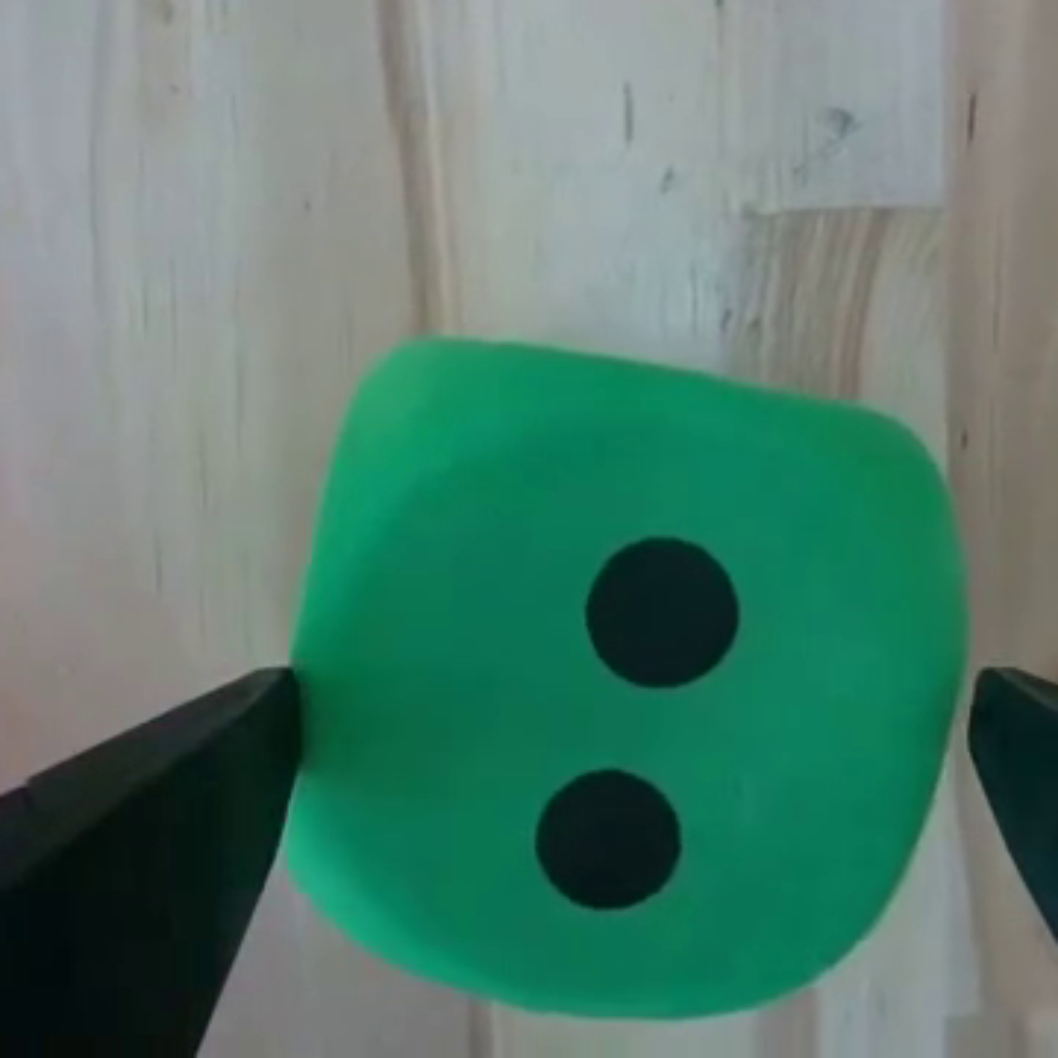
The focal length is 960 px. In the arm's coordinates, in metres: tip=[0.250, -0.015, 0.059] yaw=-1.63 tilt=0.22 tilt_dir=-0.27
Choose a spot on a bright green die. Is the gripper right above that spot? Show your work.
Bright green die: at (621, 692)
Where the gripper would land: (642, 703)
Gap right in the picture: about -0.003 m
Gap up in the picture: about 0.003 m
Picture right, in the arm's axes = (cos(yaw), sin(yaw)) = (cos(-1.63), sin(-1.63)) = (-0.059, -0.998)
Picture up, in the arm's axes = (-sin(yaw), cos(yaw)) = (0.998, -0.059)
Move = gap right * picture right + gap up * picture up = -0.003 * (-0.059, -0.998) + 0.003 * (0.998, -0.059) = (0.003, 0.003) m
Goal = tip + move = (0.250, -0.015) + (0.003, 0.003) = (0.253, -0.012) m
Distance to move = sqrt(0.003^2 + 0.003^2) = 0.004 m
Lined up (within 0.02 m)? 0.004 < 0.02, so yes
